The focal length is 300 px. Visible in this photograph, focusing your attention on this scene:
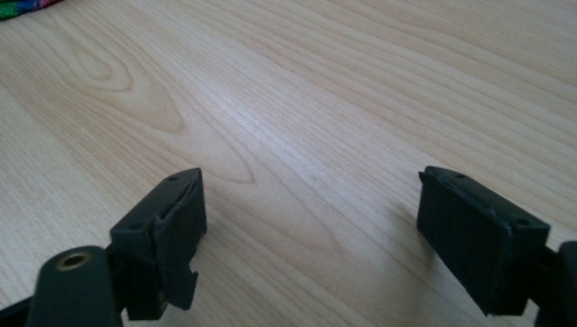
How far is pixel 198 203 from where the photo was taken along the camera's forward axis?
8.5 cm

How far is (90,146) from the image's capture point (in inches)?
4.78

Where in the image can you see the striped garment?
(21,6)

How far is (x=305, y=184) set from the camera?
0.369 feet

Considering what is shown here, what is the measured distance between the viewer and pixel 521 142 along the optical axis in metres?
0.122

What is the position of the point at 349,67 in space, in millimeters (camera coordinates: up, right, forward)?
(47, 30, 142)

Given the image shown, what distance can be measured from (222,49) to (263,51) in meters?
0.021

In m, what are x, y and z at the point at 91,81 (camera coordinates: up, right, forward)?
(0.039, -0.092, 0.138)

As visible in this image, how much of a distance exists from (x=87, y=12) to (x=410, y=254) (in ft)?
0.660

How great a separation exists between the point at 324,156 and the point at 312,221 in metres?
0.027

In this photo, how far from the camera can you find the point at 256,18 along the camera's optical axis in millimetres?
160

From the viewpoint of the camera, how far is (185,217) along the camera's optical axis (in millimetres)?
76

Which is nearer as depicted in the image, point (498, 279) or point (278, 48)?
point (498, 279)

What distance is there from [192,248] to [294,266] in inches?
1.41

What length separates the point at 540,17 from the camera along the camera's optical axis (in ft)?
0.526

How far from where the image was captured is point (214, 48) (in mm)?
149

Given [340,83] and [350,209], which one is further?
[340,83]
